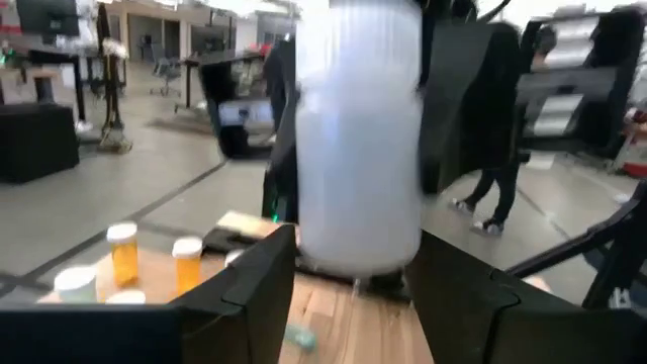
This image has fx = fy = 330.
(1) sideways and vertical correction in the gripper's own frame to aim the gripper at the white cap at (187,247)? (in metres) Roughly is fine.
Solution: Move 0.15 m to the left and 0.11 m down.
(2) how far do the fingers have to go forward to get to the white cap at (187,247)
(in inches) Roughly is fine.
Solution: Approximately 7 in.
